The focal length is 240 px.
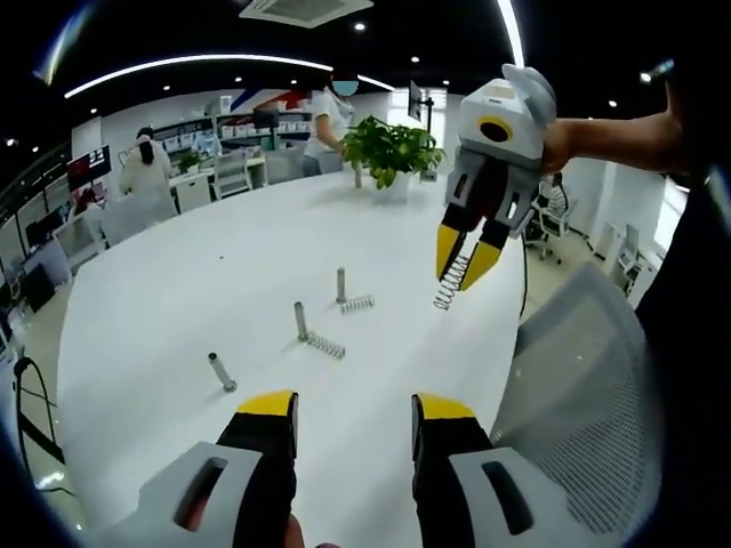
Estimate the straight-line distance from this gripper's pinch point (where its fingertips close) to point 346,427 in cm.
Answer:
12.9

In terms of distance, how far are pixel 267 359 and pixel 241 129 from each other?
19.721 ft

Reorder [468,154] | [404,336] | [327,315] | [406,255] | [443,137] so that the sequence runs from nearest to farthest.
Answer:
[468,154] < [404,336] < [327,315] < [406,255] < [443,137]

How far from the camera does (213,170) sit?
2.395 meters

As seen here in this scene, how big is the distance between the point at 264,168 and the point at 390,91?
4.508 meters

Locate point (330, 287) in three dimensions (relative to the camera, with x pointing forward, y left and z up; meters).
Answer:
(0.409, 0.049, -0.004)

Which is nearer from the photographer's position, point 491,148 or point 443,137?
point 491,148

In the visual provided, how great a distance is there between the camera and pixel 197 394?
218mm

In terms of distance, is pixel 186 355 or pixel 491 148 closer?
pixel 491 148

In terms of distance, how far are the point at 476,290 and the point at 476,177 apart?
284 mm

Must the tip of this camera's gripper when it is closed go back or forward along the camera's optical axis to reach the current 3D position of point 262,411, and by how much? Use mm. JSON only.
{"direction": "back", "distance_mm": 35}

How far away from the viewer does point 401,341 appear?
0.313 metres

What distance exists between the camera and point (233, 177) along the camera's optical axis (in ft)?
8.262

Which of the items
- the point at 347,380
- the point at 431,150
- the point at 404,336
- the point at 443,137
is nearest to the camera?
the point at 347,380

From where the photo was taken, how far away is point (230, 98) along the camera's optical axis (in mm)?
3806

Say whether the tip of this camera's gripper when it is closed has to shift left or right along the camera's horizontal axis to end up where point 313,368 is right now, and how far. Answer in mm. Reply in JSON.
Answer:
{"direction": "left", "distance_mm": 58}

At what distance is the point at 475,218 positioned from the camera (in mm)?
196

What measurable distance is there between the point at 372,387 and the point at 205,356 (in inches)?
8.80

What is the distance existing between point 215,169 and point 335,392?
3.049 m

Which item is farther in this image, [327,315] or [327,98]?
[327,98]

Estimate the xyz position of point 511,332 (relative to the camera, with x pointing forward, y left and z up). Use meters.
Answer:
(0.326, -0.242, -0.076)

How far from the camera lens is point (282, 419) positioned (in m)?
0.076

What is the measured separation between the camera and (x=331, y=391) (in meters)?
0.248

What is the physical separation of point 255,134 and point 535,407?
20.513 ft

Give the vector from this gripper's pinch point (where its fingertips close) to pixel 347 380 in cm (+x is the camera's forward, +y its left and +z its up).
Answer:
(14.5, 1.7, -5.1)

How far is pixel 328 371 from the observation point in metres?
0.270

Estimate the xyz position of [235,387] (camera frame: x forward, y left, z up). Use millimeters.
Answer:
(237, 144, -119)
